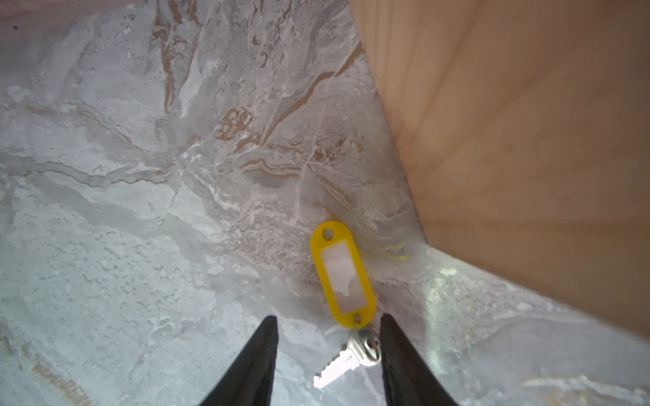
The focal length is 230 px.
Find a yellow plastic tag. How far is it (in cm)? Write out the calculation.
Position in the image: (339, 267)
Opposite edges: (321, 282), (362, 267)
Size in pixels = √((362 − 321)² + (282 − 267)²) = 44 px
True size ≈ 2.2 cm
Distance = focal length × true size / size in pixels = 230 × 2.2 / 44 = 11.5 cm
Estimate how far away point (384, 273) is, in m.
0.111
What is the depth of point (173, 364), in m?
0.126
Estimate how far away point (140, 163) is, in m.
0.142
